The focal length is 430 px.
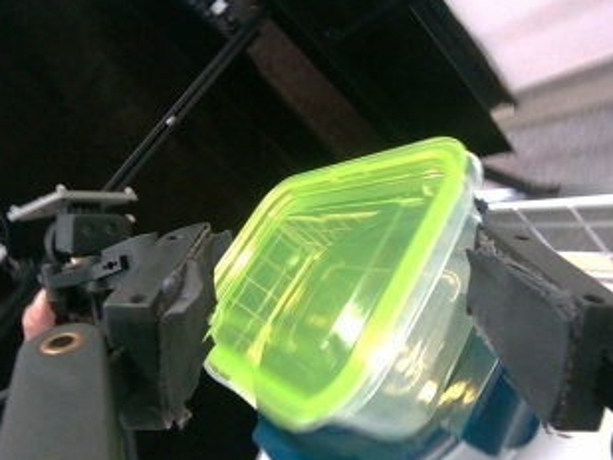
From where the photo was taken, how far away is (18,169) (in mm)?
1074

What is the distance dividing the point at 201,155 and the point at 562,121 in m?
1.269

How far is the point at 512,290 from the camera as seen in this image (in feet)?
0.280

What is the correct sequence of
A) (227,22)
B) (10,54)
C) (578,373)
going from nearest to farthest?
(578,373), (10,54), (227,22)

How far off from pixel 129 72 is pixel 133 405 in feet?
4.302

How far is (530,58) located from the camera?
1.619 m

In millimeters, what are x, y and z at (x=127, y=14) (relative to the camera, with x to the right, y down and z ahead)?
(-504, -608, 1207)

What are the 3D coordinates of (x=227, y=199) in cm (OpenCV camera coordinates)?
(-24.9, -9.6, 135.6)

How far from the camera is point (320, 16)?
1.380m

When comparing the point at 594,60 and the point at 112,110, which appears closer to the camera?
the point at 112,110

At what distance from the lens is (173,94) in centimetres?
125.9

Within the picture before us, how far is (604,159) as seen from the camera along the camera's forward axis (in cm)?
132.0

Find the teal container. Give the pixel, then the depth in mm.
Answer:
(481, 433), 136 mm

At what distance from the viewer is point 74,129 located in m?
1.138

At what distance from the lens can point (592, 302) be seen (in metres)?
0.069

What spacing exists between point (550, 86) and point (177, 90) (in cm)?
142.4

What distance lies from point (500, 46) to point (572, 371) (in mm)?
1872

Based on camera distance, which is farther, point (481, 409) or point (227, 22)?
point (227, 22)
